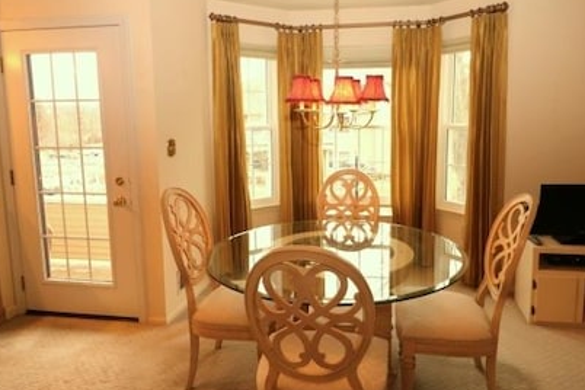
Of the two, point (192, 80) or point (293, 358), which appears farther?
point (192, 80)

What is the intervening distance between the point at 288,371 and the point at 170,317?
1827mm

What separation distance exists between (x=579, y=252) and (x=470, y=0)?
2.17 m

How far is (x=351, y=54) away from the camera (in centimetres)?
400

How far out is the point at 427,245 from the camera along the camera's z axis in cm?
250

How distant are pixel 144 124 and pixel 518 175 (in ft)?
9.53

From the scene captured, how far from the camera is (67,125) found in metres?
3.09

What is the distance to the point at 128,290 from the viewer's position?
319 centimetres

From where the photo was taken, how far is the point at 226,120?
383cm

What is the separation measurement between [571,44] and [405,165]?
5.26 feet

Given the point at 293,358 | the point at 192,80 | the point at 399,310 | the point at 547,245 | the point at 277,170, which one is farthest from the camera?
the point at 277,170

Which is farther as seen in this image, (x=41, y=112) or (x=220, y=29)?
(x=220, y=29)

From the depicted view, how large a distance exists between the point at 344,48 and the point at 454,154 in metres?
1.44

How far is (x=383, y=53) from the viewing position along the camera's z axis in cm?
396

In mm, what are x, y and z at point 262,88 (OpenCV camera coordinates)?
(-284, -1053, 4180)

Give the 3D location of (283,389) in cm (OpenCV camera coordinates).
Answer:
(-3, 74, 169)

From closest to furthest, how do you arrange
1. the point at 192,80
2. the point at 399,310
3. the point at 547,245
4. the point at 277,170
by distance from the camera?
the point at 399,310 < the point at 547,245 < the point at 192,80 < the point at 277,170

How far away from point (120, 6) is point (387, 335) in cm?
263

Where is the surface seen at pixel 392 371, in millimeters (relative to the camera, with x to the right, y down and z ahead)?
(582, 1016, 2510)

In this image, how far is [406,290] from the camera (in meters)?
1.92

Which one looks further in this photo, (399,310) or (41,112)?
(41,112)

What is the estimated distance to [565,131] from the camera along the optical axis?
129 inches

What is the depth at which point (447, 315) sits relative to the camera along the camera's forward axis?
219 centimetres
